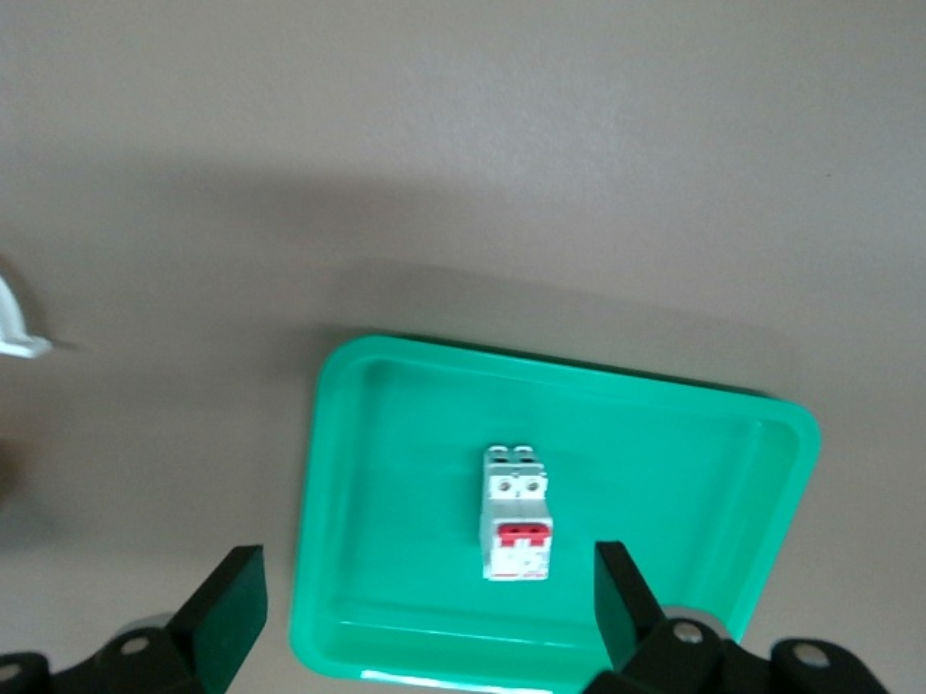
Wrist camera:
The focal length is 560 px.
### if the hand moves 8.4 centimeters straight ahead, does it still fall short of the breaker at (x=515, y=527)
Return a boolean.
true

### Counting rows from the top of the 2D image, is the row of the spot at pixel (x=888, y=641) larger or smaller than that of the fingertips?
The row number is larger for the spot at pixel (x=888, y=641).

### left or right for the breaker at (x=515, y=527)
Right, judging by the image.

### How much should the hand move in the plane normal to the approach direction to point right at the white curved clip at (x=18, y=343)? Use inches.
It's 9.9 inches to the left and 1.7 inches up in the gripper's frame.

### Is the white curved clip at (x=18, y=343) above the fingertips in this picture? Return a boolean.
True.

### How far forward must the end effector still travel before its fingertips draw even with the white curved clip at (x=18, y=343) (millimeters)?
173 millimeters from the fingertips.

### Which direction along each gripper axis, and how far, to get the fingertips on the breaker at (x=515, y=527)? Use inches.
Measured from the fingertips in gripper coordinates, the breaker at (x=515, y=527) lies 1.6 inches to the right, 2.5 inches down and 6.2 inches forward.

